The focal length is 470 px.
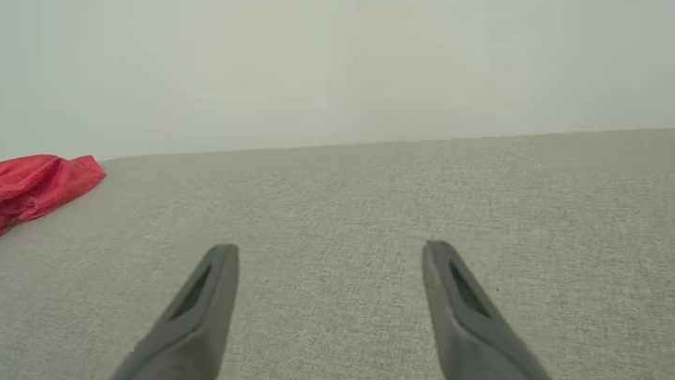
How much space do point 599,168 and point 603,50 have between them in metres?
0.243

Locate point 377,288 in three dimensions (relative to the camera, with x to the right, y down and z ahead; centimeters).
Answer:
(2.2, 5.5, 25.1)

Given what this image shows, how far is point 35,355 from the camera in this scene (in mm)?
273

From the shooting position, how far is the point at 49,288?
33.2cm

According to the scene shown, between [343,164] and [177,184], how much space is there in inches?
6.51

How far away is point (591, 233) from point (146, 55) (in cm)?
67.0

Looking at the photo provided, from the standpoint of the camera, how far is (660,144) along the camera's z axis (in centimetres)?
34.0

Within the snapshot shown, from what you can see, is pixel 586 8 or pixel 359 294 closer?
pixel 359 294

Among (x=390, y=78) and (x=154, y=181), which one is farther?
(x=390, y=78)

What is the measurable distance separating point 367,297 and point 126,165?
42.3 cm

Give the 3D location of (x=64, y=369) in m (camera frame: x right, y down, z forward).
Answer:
(-0.158, 0.103, 0.256)

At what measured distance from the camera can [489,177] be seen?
0.338 meters

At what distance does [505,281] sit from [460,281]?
155mm

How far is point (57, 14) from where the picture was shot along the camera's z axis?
0.746 meters

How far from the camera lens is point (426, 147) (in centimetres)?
42.2

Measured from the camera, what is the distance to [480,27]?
0.534 m

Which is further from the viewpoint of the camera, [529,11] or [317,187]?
[529,11]

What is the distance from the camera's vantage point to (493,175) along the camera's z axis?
340 millimetres

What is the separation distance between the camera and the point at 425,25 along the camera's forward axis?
55.5 cm

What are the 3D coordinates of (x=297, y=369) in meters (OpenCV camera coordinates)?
(-0.019, 0.087, 0.217)

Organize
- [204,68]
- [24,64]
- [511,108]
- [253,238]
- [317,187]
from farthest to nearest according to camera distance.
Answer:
[24,64]
[204,68]
[511,108]
[317,187]
[253,238]

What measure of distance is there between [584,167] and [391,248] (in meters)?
0.157

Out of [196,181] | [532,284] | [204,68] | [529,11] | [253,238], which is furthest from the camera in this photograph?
[204,68]
